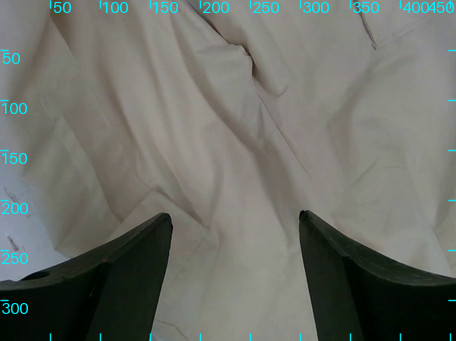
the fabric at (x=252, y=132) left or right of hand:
Right.
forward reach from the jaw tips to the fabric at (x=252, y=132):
11.9 cm.
